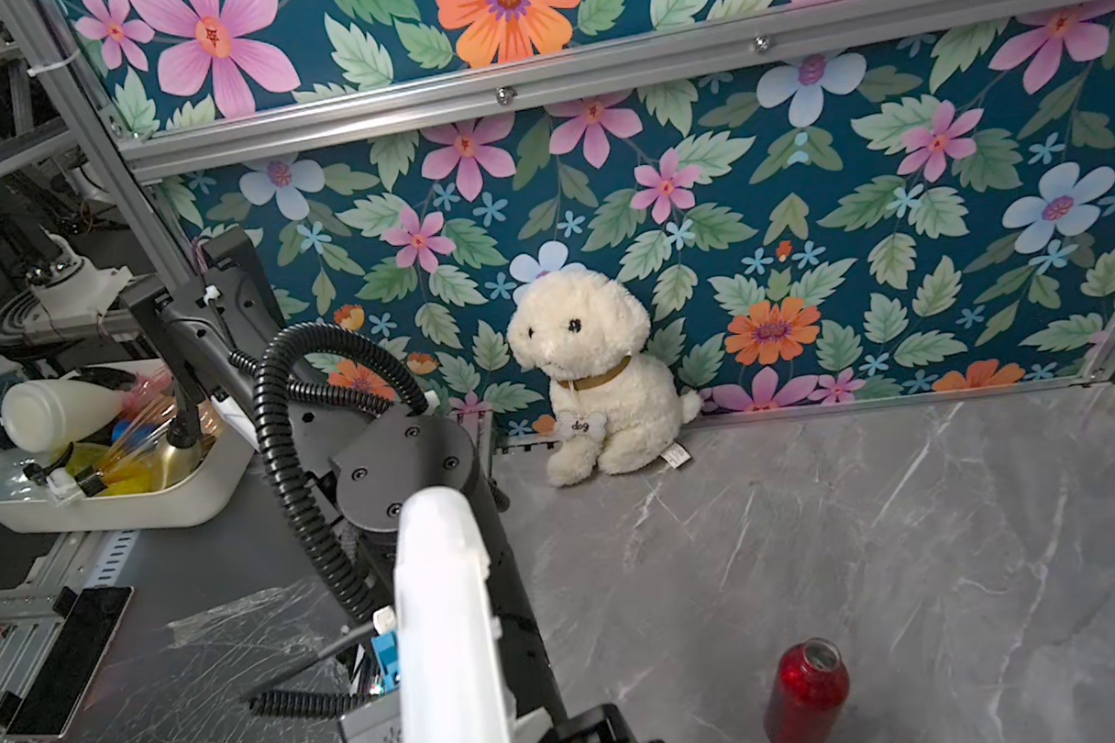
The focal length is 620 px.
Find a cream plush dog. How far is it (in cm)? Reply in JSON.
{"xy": [577, 331], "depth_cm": 62.9}
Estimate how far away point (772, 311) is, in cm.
69.6
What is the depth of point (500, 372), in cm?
77.5
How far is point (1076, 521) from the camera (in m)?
0.584
